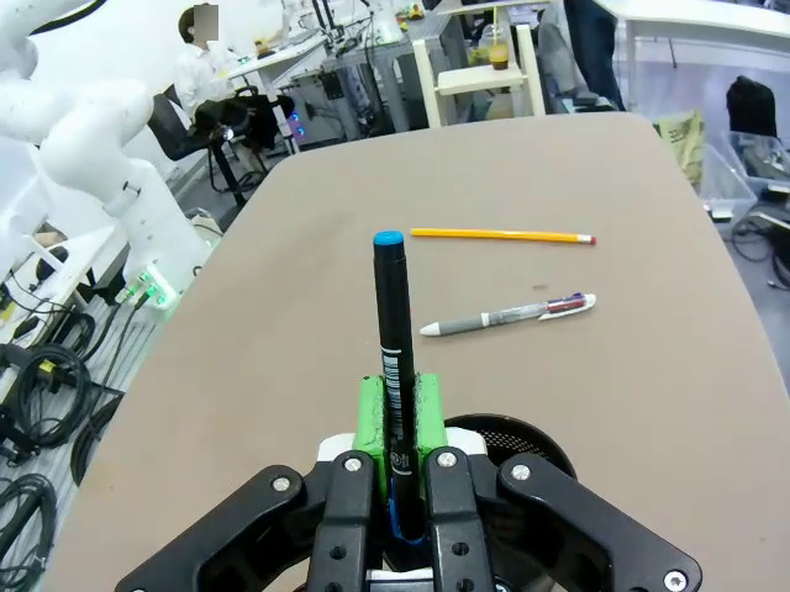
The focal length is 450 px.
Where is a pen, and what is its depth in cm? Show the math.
Position in the image: (577, 302)
Edges: (423, 334), (595, 300)
Size in the image = sqrt((595 - 423)^2 + (334 - 300)^2) = 175 px
Actual size ≈ 14.2 cm
Distance from the camera = focal length * actual size / size in the image = 450 * 14.2 / 175 = 36.5 cm
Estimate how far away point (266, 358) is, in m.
0.391
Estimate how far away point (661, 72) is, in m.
2.854
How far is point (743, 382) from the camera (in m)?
0.246
